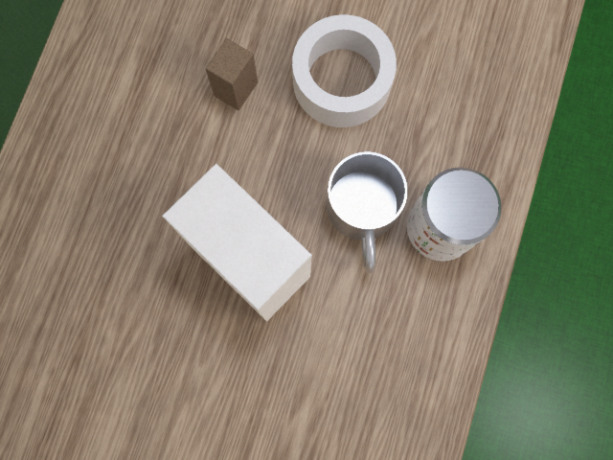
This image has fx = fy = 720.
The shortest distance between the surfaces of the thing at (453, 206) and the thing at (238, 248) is 0.113 m.
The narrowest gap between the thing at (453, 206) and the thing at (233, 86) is 0.218 m.
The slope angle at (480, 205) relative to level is 0°.
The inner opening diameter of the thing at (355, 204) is 0.074 m.
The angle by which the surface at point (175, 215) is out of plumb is 90°.
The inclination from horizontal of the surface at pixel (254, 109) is 0°.
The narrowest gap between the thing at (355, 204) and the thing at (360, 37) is 0.050 m.
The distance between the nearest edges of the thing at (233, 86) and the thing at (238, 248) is 0.104 m.
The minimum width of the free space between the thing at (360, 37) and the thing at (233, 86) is 0.039 m.
